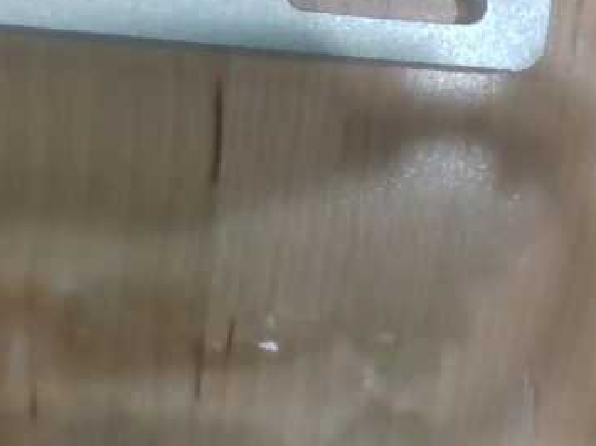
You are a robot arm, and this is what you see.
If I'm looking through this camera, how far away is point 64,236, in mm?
about 167 millimetres
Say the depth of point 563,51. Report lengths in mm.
about 172 millimetres
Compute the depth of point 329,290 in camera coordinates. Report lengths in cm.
about 17.4 centimetres
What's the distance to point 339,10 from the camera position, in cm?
about 16.5 centimetres
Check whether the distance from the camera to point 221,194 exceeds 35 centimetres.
nope
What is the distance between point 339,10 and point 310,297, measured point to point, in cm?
about 4.7 centimetres
